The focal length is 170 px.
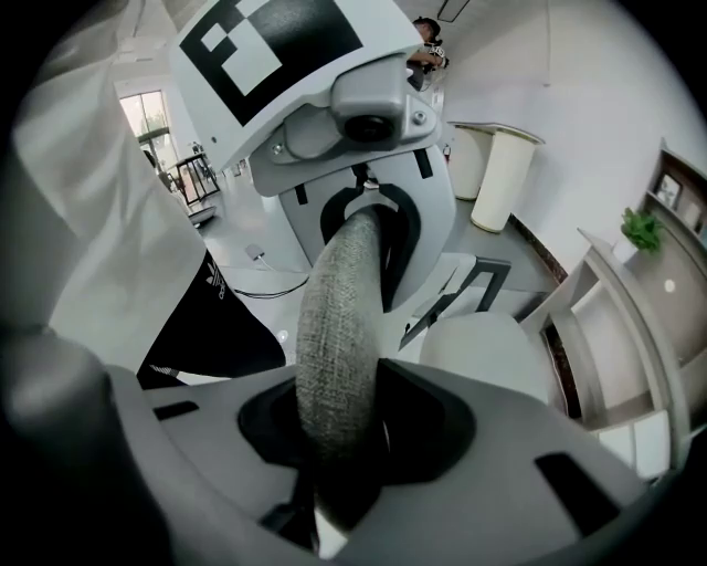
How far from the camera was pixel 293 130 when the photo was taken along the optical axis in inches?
2.63

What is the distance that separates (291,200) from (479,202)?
1.503 m

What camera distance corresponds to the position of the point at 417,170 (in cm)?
7.8

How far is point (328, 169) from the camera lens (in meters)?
0.082

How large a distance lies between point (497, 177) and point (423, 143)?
4.481ft

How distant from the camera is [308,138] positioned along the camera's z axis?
0.068 m

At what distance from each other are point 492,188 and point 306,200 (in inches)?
56.27

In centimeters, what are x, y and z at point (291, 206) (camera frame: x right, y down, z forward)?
(-4.1, -4.6, 9.5)

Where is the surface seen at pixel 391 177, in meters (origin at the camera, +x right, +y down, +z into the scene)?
(0.019, -0.056, 0.082)

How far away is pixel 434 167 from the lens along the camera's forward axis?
0.248 ft

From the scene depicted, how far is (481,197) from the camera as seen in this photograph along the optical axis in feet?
3.404

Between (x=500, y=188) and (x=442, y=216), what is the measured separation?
1362 millimetres

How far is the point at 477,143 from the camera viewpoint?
1163 mm

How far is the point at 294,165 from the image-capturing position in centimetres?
8.1

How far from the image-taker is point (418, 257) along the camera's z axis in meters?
0.102

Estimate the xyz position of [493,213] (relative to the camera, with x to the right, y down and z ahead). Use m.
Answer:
(1.024, -0.494, 0.996)
